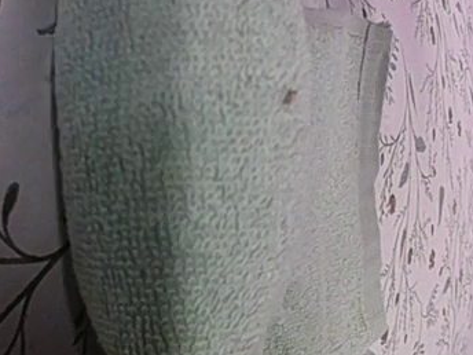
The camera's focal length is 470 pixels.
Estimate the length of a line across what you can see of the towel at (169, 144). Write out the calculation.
Actual size ~ 4.2 cm
Edge pixels: (61, 144), (304, 144)
Size in the image = 304 - 61 = 243 px
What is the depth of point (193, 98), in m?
0.070
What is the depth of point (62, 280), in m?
0.099
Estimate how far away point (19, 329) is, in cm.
9.0
